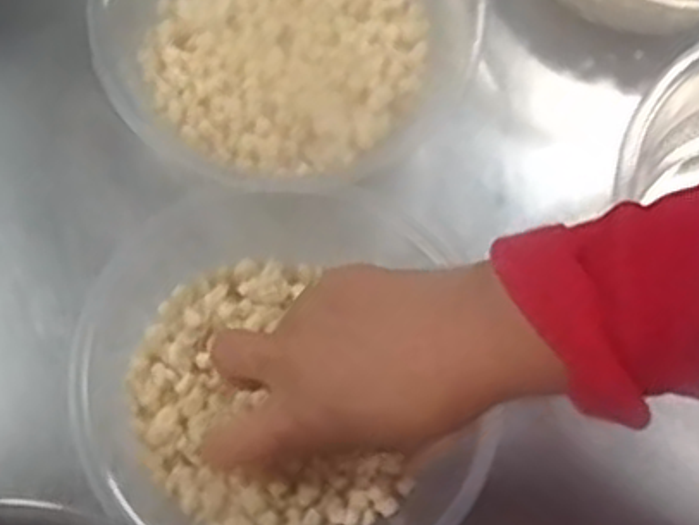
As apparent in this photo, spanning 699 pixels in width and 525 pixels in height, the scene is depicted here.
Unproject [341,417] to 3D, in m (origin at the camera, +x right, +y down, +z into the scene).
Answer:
(-0.003, 0.057, 0.396)

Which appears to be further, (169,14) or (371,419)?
(169,14)

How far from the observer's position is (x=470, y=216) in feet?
1.774

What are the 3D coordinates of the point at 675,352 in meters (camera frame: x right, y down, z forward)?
(0.102, 0.029, 0.356)

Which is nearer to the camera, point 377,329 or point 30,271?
point 377,329

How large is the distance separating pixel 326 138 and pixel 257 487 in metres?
0.160

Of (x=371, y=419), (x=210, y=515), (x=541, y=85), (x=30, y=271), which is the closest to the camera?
(x=371, y=419)

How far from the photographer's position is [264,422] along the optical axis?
40.0cm

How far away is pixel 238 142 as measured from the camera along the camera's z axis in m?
0.503

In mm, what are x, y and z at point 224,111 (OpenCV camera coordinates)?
(-57, -69, 501)

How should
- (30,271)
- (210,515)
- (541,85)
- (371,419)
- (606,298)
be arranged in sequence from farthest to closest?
(541,85) → (30,271) → (210,515) → (371,419) → (606,298)

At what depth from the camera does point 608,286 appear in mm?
357

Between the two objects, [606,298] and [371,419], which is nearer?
[606,298]

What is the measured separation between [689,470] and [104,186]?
0.301m

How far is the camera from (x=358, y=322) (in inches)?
15.88

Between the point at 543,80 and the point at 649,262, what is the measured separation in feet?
0.775

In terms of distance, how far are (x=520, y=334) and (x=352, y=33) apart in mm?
193

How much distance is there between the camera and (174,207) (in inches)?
20.35

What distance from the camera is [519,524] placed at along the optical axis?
0.493 m

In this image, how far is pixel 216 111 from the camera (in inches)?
19.71

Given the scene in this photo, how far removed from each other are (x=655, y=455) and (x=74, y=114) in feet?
1.038

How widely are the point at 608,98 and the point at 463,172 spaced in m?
0.092

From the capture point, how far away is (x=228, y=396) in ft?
1.474
